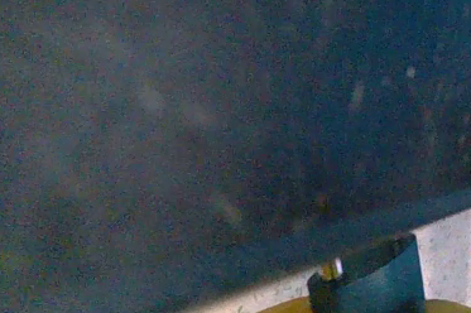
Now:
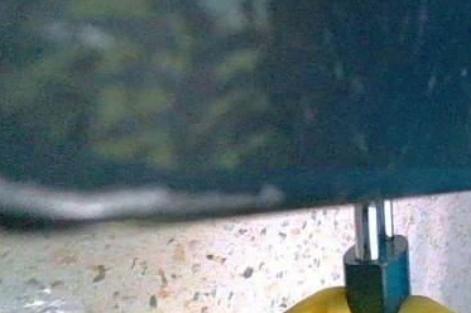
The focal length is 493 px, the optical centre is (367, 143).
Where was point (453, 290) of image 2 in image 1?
[442, 283]
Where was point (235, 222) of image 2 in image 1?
hidden
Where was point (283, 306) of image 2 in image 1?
out of view
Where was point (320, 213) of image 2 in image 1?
hidden
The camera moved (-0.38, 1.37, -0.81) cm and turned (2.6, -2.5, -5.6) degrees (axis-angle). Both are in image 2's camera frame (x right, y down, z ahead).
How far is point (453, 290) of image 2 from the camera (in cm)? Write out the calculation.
Match in image 1: (442, 283)
Lens distortion: small
With the camera's turn undone = (442, 283) rotated by (-2.6, 2.5, 5.6) degrees = (450, 316)
Disparity in y = 316 − 290 = 26 px
Pixels from centre = 316 − 143 = 173 px
Depth = (focal length × move down − pixels from centre × move ahead) / disparity = (493 × 1.37 − 173 × (-0.81)) / 26 = (675.41 − (-140.13)) / 26 = 815.54 / 26 = 31.4 cm
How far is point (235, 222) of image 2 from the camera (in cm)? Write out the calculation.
Match in image 1: hidden, so can't triangulate
Estimated depth ≈ 13.1 cm
